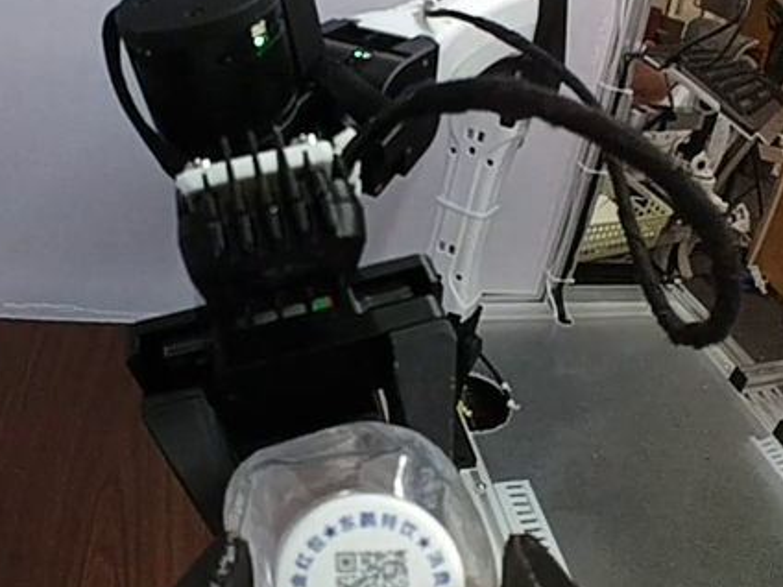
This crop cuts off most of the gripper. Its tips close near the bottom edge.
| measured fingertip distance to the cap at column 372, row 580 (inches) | 0.3 |
